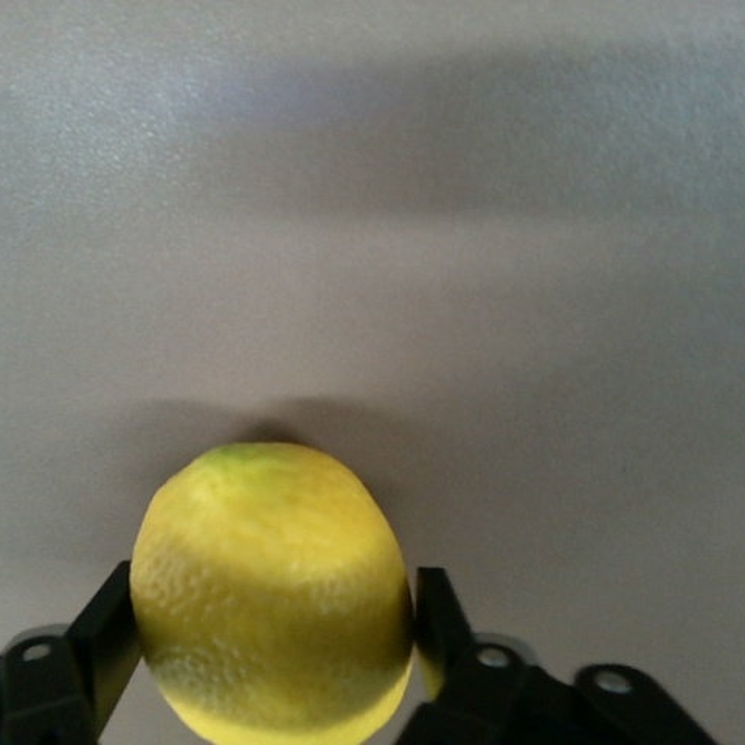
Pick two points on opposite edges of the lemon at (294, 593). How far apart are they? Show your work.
Real size: about 6.3 cm
Edges: (131, 593), (408, 593)
Apparent size = 408 - 131 = 277 px
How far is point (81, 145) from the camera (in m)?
0.138
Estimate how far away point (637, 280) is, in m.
0.145
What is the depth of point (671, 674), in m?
0.192
